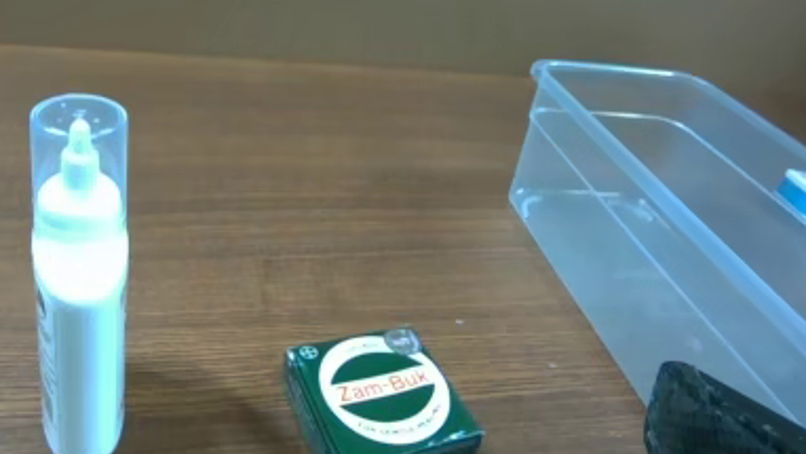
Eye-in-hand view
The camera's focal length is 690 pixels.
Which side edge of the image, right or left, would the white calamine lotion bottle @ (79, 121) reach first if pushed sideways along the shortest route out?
left
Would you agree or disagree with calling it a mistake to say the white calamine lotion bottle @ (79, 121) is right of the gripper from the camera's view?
agree
